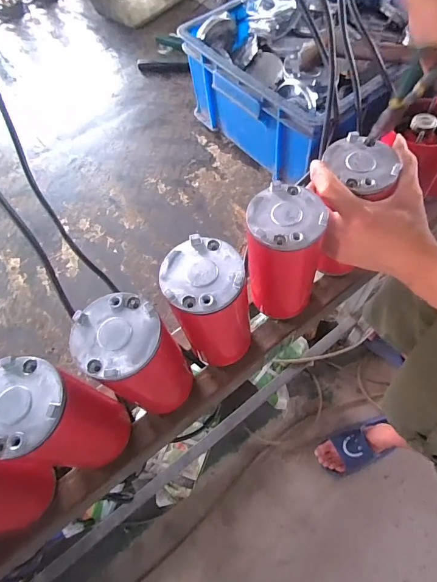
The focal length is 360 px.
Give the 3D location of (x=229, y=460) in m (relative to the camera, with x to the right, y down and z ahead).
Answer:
(0.036, 0.539, 1.141)

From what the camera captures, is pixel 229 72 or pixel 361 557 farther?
pixel 361 557

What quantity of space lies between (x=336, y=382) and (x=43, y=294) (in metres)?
0.991

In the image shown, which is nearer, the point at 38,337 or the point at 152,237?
the point at 38,337

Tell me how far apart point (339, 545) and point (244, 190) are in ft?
3.513

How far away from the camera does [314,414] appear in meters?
1.175

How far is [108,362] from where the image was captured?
0.949 ft

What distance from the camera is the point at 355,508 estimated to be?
1.070 metres

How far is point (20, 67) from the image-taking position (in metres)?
0.808

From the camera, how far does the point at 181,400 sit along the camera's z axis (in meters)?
0.433

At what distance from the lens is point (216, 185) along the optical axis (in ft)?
1.949

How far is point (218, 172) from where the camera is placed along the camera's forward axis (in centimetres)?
60.9

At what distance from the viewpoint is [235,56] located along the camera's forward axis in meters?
0.557

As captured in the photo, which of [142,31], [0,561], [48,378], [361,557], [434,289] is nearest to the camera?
[48,378]

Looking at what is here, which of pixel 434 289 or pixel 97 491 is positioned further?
pixel 97 491

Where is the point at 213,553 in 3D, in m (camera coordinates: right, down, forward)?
(-0.012, 0.743, 1.015)

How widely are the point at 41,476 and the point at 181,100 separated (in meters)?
0.653

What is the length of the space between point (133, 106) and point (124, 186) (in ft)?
0.662

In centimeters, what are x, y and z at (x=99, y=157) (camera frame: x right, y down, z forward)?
(-20.9, -23.5, 64.4)

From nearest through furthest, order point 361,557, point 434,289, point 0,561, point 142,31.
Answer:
point 434,289 < point 0,561 < point 142,31 < point 361,557

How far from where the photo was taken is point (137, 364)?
0.287m

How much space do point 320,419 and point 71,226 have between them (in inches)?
38.06

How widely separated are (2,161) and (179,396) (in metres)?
0.559
